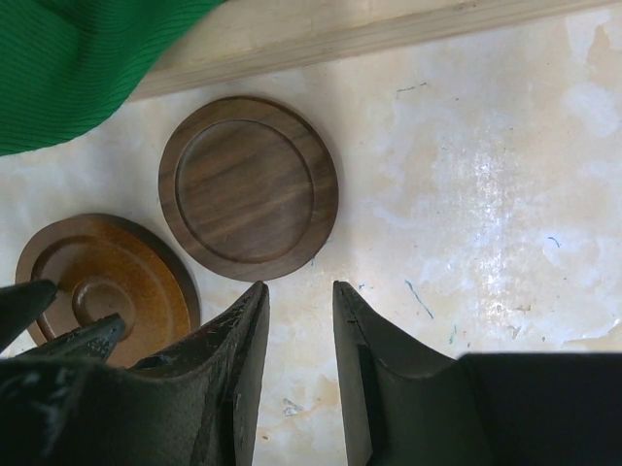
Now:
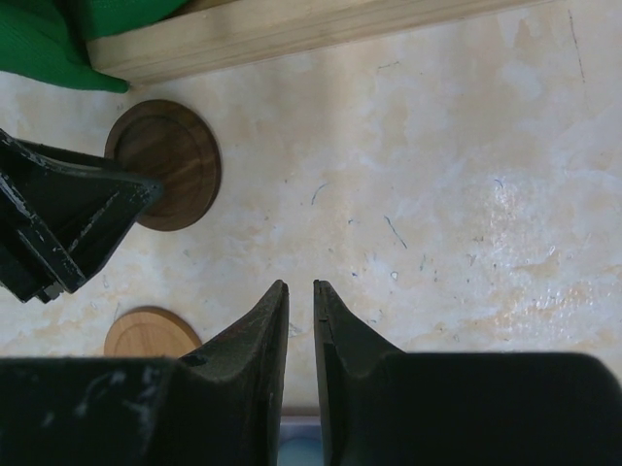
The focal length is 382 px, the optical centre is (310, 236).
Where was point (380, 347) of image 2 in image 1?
on the gripper
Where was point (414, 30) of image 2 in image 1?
[449, 39]
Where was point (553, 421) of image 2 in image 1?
on the gripper
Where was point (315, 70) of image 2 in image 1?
[312, 93]
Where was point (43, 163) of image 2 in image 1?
moved
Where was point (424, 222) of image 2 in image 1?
[456, 288]
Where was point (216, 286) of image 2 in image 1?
hidden
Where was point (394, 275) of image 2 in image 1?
hidden
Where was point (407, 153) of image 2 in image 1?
[436, 204]
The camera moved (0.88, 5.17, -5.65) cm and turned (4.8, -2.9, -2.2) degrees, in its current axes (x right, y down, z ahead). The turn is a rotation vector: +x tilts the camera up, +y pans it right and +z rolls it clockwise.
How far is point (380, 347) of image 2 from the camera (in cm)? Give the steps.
In image 1: it moves with the camera, so can't triangulate
Depth ≈ 8.4 cm
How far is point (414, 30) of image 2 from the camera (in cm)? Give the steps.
In image 1: (449, 39)
Lens distortion: small
Corrected for the turn = (449, 39) rotated by (-4.8, 2.9, 2.2) degrees = (472, 80)
Parallax in x = 472 - 414 = 58 px
Pixels from centre = 472 - 310 = 162 px
Depth = (focal length * move right - pixels from centre * move ahead) / parallax = (382 * 0.88 - 162 * (-5.65)) / 58 = (336.16 - (-915.3)) / 58 = 1251.46 / 58 = 21.6 cm
